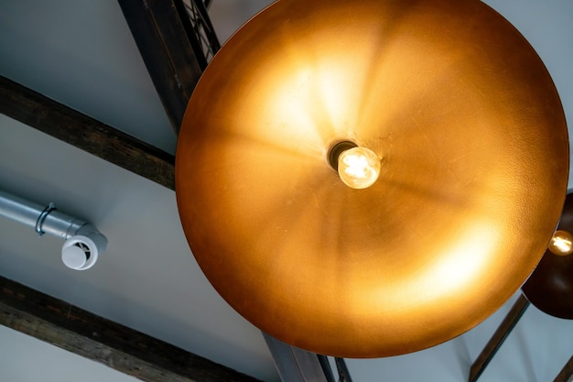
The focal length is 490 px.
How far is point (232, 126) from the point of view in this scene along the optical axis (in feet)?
2.86

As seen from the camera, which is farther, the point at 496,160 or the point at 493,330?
the point at 493,330

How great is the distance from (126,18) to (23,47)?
0.93 metres

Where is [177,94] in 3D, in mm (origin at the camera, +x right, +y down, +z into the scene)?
(-532, -467, 2367)

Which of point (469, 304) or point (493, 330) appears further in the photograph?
point (493, 330)

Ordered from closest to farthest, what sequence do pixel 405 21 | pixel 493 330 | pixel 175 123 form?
pixel 405 21 < pixel 175 123 < pixel 493 330

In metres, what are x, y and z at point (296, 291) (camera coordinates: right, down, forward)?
(0.02, 0.20, 0.95)

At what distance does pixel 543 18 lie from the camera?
2.85m

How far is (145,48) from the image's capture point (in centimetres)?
228

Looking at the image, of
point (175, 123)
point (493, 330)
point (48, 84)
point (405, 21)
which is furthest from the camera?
point (493, 330)

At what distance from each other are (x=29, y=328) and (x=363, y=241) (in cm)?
317

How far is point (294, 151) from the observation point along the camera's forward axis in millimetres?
901

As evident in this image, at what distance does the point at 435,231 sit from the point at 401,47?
0.34 m

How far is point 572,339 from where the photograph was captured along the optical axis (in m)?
3.95

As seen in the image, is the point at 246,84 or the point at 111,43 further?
the point at 111,43

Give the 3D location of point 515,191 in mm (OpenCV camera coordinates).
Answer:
(398, 0, 845)

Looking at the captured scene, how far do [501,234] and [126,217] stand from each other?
2.87 meters

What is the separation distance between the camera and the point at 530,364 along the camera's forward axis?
4.11 metres

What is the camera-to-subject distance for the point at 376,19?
81 centimetres

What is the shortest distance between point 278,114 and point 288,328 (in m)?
0.42

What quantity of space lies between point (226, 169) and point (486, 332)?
390 cm

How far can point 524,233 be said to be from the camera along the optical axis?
0.86 metres

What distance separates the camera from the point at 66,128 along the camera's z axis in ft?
9.12
